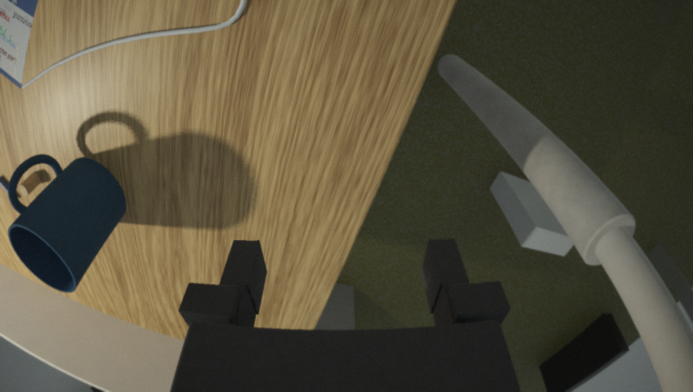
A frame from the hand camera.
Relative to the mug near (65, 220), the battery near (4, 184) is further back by 0.065m.
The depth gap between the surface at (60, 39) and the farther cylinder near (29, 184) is 0.072m.
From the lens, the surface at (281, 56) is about 0.231m away.
